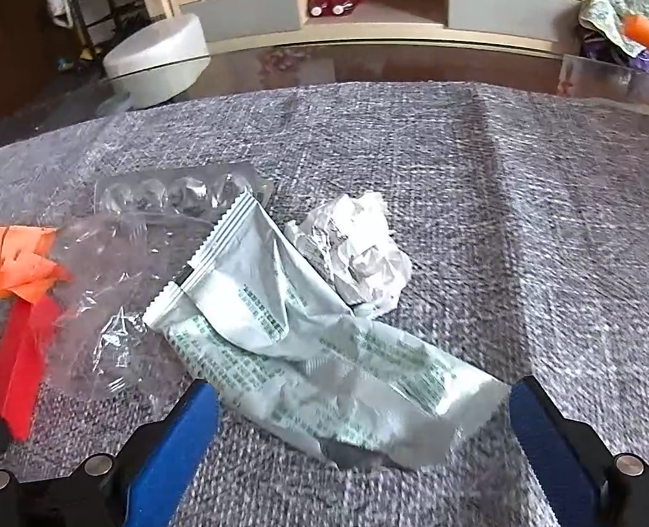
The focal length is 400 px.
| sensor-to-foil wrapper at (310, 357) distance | 13.6 cm |
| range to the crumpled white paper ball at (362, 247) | 14.8 cm |
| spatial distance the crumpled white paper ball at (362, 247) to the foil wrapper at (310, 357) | 4.5 cm |
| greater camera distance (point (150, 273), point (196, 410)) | Point (150, 273) |
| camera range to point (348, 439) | 11.7 cm |
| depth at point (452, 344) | 14.9 cm |
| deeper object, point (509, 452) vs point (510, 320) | Point (510, 320) |
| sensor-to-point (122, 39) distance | 161.8 cm |
